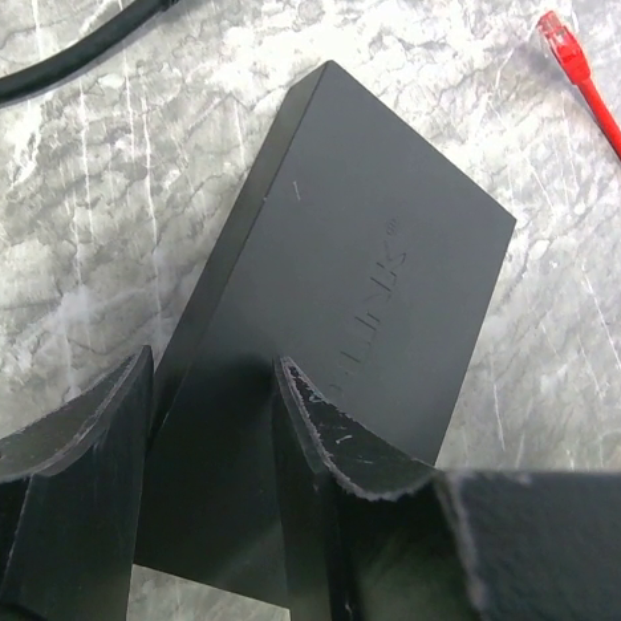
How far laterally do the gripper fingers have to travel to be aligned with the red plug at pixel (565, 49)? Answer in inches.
Just about 6.0 in right.

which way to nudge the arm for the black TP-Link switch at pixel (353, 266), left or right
Right, that's it.

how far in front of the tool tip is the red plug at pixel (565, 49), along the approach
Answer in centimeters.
15.7 cm in the pointing direction.

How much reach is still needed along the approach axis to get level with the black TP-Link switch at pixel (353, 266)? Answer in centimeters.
3.6 cm from the fingertips.

